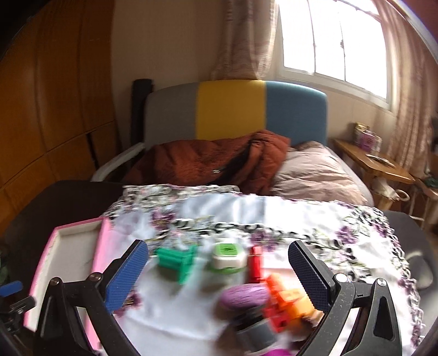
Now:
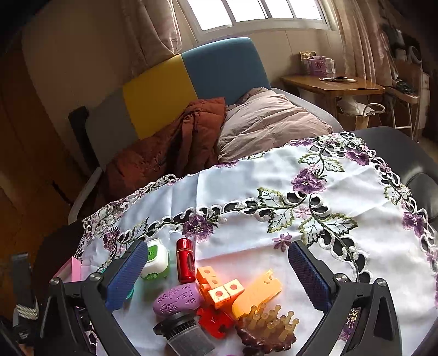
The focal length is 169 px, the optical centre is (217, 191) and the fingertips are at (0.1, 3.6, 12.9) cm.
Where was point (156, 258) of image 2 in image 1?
[237, 255]
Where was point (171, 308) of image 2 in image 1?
[244, 301]
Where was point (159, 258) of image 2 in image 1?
[241, 255]
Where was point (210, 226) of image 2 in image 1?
[275, 244]
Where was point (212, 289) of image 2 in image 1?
[282, 291]
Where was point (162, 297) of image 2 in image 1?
[234, 290]
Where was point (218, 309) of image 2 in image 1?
[282, 308]
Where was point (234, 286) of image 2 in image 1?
[297, 292]
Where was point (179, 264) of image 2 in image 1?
[250, 266]
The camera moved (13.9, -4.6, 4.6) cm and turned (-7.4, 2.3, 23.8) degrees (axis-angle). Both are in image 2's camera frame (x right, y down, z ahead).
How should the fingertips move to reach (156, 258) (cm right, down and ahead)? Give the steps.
Match in image 1: (237, 255)
Lens distortion: too large to triangulate
Depth by eye ≈ 21.1 cm
Right of the camera ≈ -8.5 cm
Down from the camera ≈ 9.3 cm
From the fingertips = (right, down, depth) - fingertips = (-8.5, 9.3, 21.1) - (0.1, 3.6, 12.9) = (-8.6, 5.7, 8.2) cm
Between the fingers? no
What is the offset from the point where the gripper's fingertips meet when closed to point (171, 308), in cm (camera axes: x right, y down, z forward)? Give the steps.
Match in image 1: (244, 301)
Lens distortion: too large to triangulate
Depth by eye ≈ 17.0 cm
Right of the camera ≈ -5.9 cm
Down from the camera ≈ 14.7 cm
From the fingertips = (right, down, depth) - fingertips = (-5.9, 14.7, 17.0) - (0.1, 3.6, 12.9) = (-6.0, 11.1, 4.1) cm
Between the fingers? no
